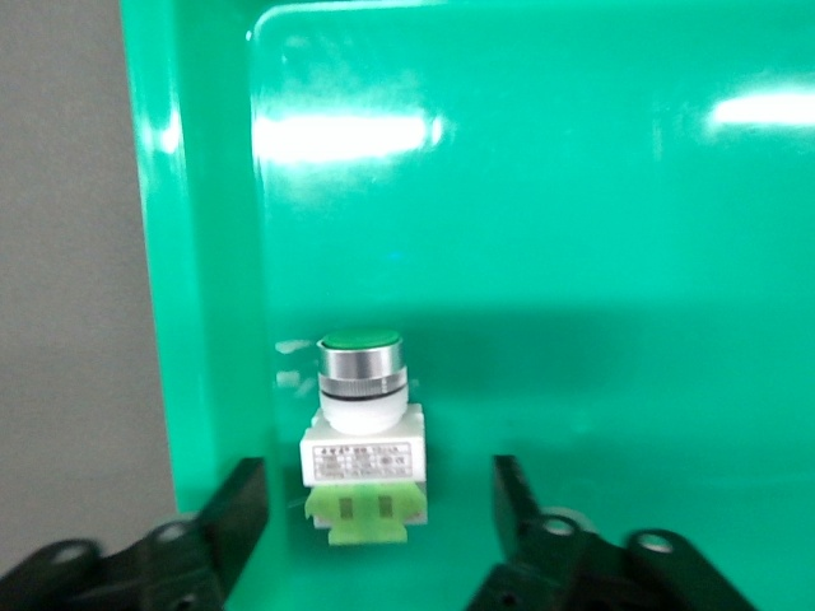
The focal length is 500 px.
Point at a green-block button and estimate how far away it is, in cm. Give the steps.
Location: (349, 337)
Opposite edges: (324, 339), (399, 339)
Size in the image = 399 - 324 = 75 px
Actual size ≈ 2.5 cm
Distance = focal length × actual size / size in the image = 500 × 2.5 / 75 = 16.7 cm
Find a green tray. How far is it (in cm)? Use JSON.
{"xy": [562, 191], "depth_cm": 16.2}
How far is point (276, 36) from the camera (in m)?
0.154
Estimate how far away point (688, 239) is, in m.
0.164
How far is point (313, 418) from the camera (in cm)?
15.7
